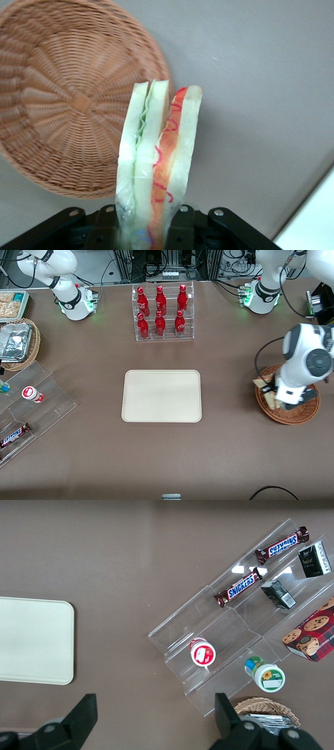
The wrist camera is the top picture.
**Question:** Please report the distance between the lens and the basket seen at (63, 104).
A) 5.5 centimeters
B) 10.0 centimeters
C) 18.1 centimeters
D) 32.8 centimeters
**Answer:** D

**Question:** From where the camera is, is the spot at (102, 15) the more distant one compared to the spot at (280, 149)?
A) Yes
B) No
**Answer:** B

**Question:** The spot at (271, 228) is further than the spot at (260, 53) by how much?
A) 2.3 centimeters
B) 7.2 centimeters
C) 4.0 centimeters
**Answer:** B

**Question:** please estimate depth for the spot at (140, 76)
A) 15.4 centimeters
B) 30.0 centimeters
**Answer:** B

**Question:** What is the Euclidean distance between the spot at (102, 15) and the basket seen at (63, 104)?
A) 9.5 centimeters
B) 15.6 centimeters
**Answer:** B

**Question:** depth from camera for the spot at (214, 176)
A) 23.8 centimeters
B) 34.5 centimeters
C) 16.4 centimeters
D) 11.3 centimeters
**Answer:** B

